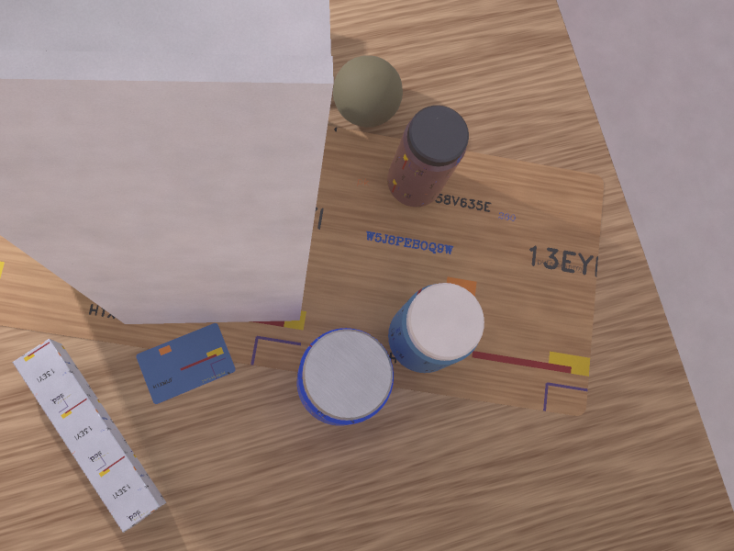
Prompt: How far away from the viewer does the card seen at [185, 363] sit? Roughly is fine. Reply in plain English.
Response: Along the camera's viewing axis, the card seen at [185, 363] is 0.75 meters out.

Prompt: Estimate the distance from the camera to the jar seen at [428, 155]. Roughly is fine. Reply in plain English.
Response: Along the camera's viewing axis, the jar seen at [428, 155] is 0.68 meters out.

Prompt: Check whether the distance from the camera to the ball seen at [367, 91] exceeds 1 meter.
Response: no

